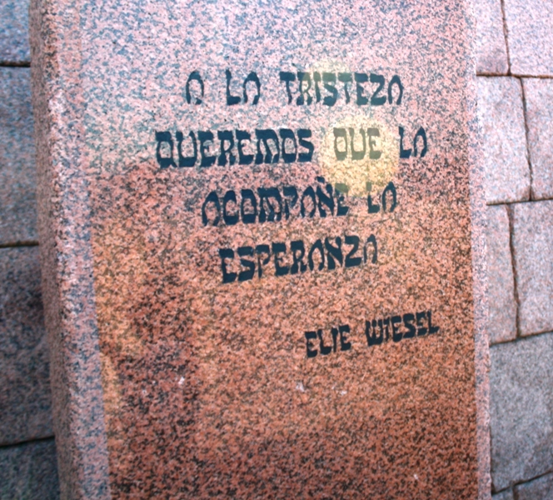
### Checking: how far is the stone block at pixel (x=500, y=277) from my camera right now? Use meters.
1.289 metres.

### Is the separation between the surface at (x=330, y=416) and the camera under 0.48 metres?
No

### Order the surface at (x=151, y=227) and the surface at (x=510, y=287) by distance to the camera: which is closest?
It looks like the surface at (x=151, y=227) is nearer.

